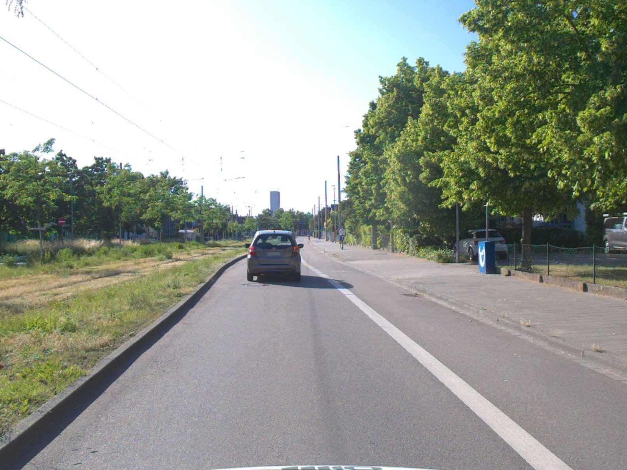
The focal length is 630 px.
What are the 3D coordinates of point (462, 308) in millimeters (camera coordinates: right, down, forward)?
(3014, 1428, 12891)

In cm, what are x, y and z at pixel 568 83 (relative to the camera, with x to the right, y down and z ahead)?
(538, -306, 1351)

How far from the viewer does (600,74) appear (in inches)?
463

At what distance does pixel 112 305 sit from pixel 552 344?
7.72m

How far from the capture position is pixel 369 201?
39.2 m

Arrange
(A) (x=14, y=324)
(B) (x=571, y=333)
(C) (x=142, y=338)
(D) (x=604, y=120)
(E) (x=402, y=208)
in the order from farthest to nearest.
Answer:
(E) (x=402, y=208)
(D) (x=604, y=120)
(A) (x=14, y=324)
(B) (x=571, y=333)
(C) (x=142, y=338)

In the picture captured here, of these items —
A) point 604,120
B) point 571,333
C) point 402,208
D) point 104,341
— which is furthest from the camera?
point 402,208

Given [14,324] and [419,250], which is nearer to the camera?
[14,324]

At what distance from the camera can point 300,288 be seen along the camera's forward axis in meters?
16.9

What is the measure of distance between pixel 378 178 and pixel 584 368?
3005cm

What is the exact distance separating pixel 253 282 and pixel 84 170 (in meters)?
61.7

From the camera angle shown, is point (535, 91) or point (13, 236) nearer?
point (535, 91)

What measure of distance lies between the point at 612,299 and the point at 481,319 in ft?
9.81

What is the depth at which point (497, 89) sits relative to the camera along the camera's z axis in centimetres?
1343

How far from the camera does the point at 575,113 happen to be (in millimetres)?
12028

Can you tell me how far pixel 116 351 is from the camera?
23.7 ft

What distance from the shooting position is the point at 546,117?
1261cm

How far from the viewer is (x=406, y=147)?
29.8 metres

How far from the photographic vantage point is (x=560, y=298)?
13.0 m

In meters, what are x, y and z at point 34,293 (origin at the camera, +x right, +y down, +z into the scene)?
(-7.09, 1.42, 15.93)

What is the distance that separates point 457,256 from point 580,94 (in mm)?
17414

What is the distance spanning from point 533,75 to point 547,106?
0.70 m

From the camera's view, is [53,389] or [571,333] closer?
[53,389]
